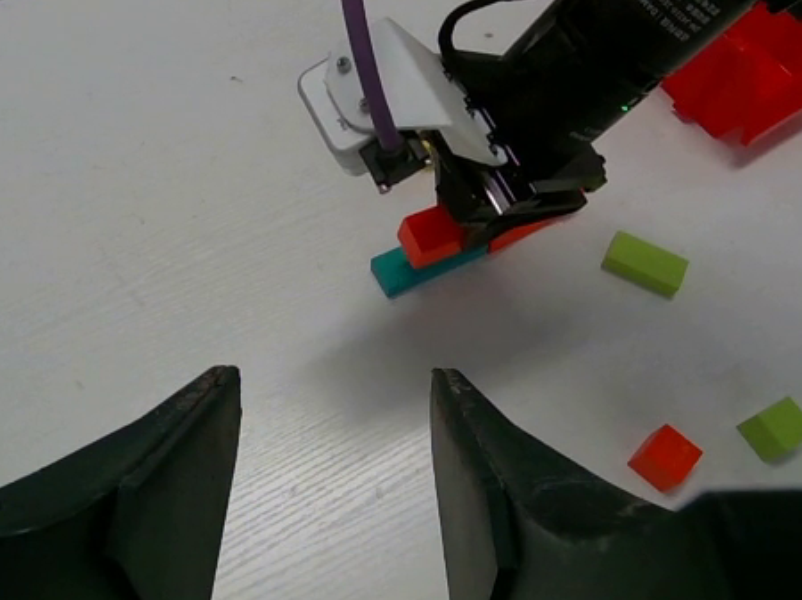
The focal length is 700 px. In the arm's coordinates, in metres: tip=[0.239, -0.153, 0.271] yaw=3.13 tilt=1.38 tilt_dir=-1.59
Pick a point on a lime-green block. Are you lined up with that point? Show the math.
Lime-green block: pixel (633, 260)
Going straight down, the gripper lands at: (322, 564)
Gap right in the picture ≈ 0.199 m
Gap up in the picture ≈ 0.189 m
Picture right, in the arm's axes = (cos(yaw), sin(yaw)) = (cos(3.13), sin(3.13)) = (-1.000, 0.012)
Picture up, in the arm's axes = (-sin(yaw), cos(yaw)) = (-0.012, -1.000)
Move = gap right * picture right + gap up * picture up = 0.199 * (-1.000, 0.012) + 0.189 * (-0.012, -1.000) = (-0.201, -0.187) m
Goal = tip + move = (0.239, -0.153) + (-0.201, -0.187) = (0.038, -0.340) m
Distance to move = sqrt((-0.201)^2 + (-0.187)^2) = 0.275 m
Lined up (within 0.02 m)? 0.275 >= 0.02, so no
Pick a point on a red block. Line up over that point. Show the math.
Red block: pixel (669, 456)
Going straight down, the gripper lands at: (322, 564)
Gap right in the picture ≈ 0.191 m
Gap up in the picture ≈ 0.055 m
Picture right, in the arm's axes = (cos(yaw), sin(yaw)) = (cos(3.13), sin(3.13)) = (-1.000, 0.012)
Picture up, in the arm's axes = (-sin(yaw), cos(yaw)) = (-0.012, -1.000)
Move = gap right * picture right + gap up * picture up = 0.191 * (-1.000, 0.012) + 0.055 * (-0.012, -1.000) = (-0.192, -0.053) m
Goal = tip + move = (0.239, -0.153) + (-0.192, -0.053) = (0.047, -0.206) m
Distance to move = sqrt((-0.192)^2 + (-0.053)^2) = 0.199 m
Lined up to begin with (within 0.02 m)? 0.199 >= 0.02, so no
